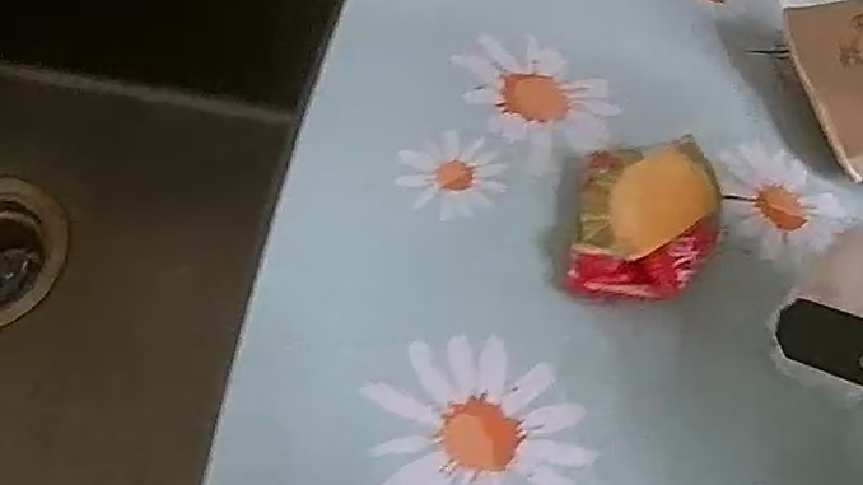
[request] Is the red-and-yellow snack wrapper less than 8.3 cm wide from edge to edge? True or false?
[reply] True.
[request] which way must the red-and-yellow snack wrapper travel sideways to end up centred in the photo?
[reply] left
